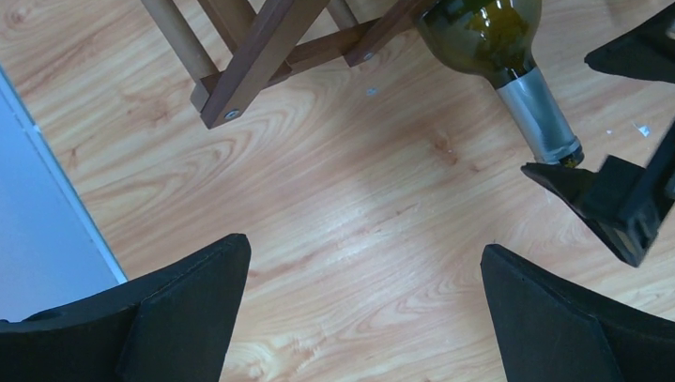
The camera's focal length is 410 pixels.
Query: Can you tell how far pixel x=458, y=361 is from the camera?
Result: 372 millimeters.
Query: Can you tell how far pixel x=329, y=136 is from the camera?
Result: 356 millimeters.
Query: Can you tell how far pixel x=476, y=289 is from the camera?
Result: 360 millimeters.
